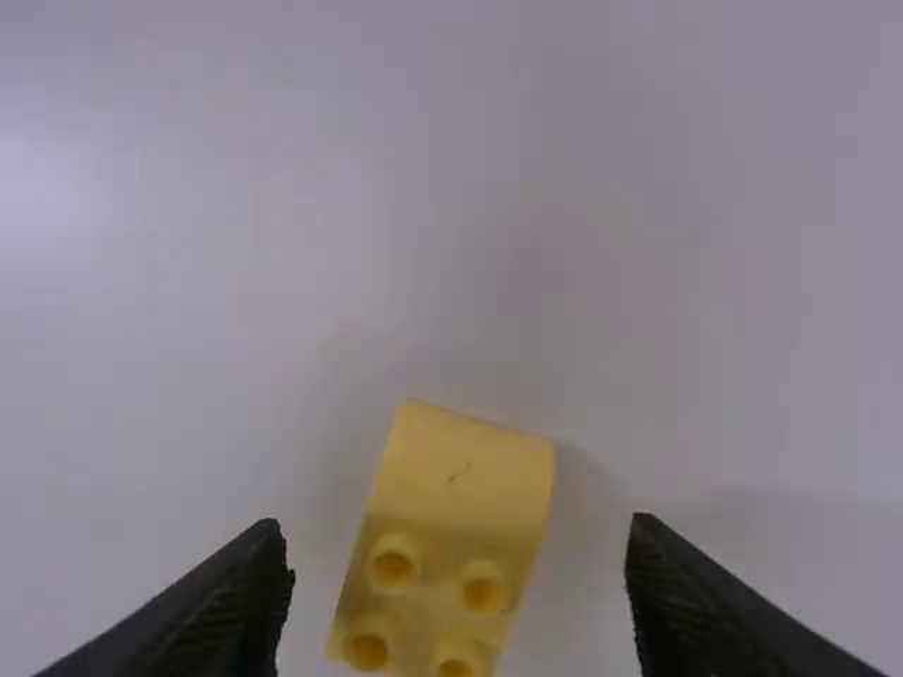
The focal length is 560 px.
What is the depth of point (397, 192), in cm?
10.7
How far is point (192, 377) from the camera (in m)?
0.114
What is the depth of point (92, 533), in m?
0.121
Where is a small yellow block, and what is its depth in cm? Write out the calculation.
Location: (453, 525)
Opposite edges: (360, 527), (527, 578)
Span in pixels = √((527 - 360)² + (578 - 527)²) = 175 px
Physical span ≈ 2.9 cm
Depth = focal length × physical span / span in pixels = 560 × 2.9 / 175 = 9.3 cm
